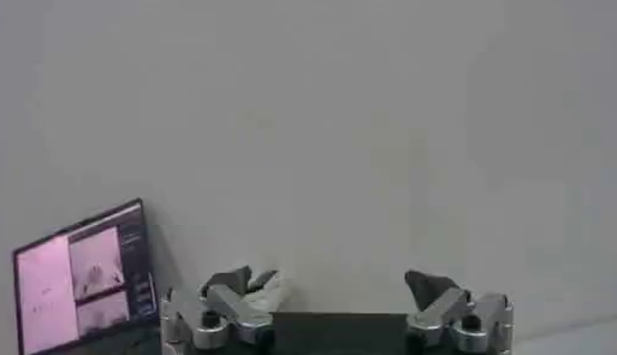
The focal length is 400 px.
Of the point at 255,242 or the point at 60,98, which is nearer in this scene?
the point at 255,242

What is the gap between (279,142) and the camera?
2.414 ft

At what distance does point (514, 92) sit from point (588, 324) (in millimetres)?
384

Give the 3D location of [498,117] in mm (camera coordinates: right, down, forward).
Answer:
(302, -96, 627)

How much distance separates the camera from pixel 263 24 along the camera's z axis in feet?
2.360

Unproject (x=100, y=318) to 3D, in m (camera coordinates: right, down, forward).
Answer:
(-0.422, 0.286, 0.802)

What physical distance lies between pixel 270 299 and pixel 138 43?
1.848 feet

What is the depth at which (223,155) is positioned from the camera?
2.532 feet

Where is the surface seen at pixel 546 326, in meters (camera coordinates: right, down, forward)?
(0.387, 0.242, 0.639)

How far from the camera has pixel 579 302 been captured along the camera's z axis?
62.4 centimetres

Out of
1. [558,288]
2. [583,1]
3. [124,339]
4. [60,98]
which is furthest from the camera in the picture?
[60,98]

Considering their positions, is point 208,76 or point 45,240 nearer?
point 208,76

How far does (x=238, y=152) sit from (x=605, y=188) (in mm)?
612

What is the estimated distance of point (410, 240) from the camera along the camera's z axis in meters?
0.688

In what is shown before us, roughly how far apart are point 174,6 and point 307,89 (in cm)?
31.4

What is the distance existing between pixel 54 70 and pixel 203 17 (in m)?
0.379

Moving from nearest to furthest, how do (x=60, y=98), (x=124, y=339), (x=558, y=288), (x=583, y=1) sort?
(x=583, y=1)
(x=558, y=288)
(x=124, y=339)
(x=60, y=98)

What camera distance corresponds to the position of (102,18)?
32.02 inches

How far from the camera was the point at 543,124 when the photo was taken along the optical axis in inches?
24.01

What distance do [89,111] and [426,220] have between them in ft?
2.381

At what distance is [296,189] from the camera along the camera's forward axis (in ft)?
2.417

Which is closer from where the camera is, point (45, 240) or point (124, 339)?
point (124, 339)

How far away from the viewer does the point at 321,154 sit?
0.716 m
